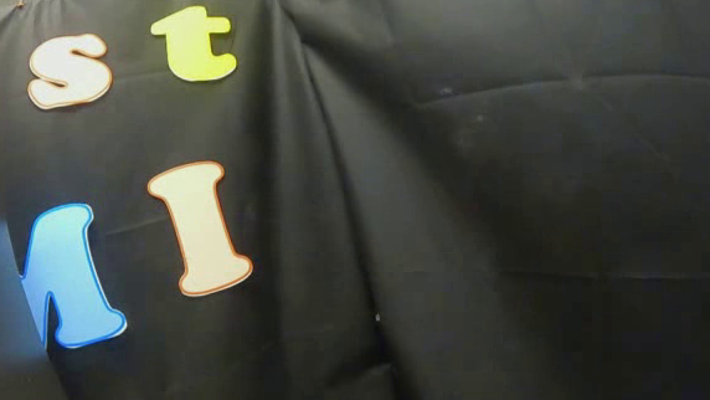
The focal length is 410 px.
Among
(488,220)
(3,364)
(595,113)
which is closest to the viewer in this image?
(3,364)

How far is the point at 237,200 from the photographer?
33.04 inches

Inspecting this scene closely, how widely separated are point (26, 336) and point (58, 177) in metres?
0.386

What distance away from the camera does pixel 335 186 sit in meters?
0.859

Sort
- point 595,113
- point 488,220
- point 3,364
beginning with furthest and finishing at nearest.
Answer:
point 488,220 → point 595,113 → point 3,364

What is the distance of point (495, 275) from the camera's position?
646 mm

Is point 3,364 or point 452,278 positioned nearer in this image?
point 3,364

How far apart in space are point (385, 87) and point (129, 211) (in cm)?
58.3

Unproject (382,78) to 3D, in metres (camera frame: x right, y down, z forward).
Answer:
(0.065, -0.289, 0.799)

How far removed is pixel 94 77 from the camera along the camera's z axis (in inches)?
27.13

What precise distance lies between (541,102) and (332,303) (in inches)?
24.51

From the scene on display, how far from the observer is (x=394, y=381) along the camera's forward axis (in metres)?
0.765

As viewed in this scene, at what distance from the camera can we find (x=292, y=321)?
2.755 feet

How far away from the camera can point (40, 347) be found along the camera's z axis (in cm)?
39.4

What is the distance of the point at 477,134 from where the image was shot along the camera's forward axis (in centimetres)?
67.6

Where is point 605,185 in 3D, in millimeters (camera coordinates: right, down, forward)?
(393, -52, 539)

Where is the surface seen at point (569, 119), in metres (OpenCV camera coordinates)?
(0.348, -0.167, 0.574)

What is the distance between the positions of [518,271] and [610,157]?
0.885 feet

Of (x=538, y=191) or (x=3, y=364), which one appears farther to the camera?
(x=538, y=191)

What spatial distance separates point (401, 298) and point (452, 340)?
13.6cm

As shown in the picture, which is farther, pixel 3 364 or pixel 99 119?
pixel 99 119

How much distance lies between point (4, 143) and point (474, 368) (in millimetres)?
1022

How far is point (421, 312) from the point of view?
2.364 ft
